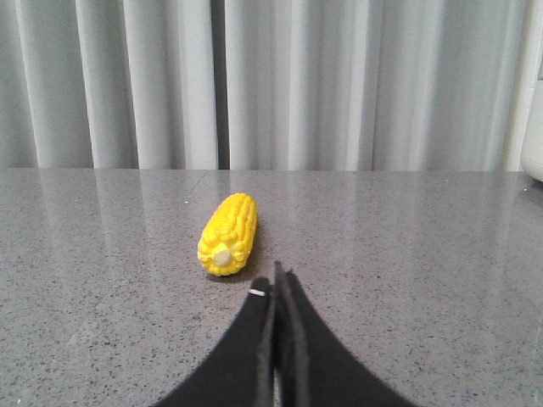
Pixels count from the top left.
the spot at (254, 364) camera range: 73 mm.
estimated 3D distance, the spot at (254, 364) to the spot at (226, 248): 289 mm.
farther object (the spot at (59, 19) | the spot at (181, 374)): The spot at (59, 19).
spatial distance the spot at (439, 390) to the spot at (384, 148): 577 mm.
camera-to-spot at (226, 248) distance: 359 mm.
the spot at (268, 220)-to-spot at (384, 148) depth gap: 255 mm.
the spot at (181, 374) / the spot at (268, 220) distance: 277 mm.
